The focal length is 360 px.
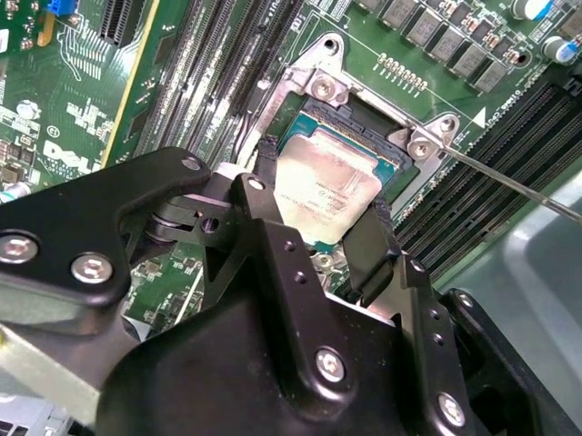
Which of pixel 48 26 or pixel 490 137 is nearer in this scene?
pixel 48 26

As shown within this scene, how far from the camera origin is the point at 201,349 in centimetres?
6.0

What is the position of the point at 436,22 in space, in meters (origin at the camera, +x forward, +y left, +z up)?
(0.117, -0.048, 0.064)

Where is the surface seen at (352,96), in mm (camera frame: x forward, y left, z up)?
(138, -24, 46)

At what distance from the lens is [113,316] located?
6.3 cm

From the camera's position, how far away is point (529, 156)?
148 millimetres

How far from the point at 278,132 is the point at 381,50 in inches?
1.92

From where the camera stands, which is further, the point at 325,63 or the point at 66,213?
the point at 325,63

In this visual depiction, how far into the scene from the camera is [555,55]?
0.121 meters

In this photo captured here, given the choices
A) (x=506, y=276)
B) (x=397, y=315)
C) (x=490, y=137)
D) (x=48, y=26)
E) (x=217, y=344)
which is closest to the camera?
(x=217, y=344)

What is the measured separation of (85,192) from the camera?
75mm

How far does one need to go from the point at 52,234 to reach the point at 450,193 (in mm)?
147

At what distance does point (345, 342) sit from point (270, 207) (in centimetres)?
4.7

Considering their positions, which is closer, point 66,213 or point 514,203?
point 66,213

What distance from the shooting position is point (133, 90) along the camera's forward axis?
11.1cm

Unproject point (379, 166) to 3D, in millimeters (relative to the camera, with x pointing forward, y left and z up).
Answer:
(147, -37, 20)

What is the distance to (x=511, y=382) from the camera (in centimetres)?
8.7

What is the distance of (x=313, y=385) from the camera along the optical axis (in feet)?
0.187

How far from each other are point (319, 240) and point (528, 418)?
95 mm

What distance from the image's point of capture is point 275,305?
70mm

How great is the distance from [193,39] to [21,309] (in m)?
0.106

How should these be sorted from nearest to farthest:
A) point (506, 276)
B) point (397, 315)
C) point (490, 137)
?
point (397, 315) → point (490, 137) → point (506, 276)
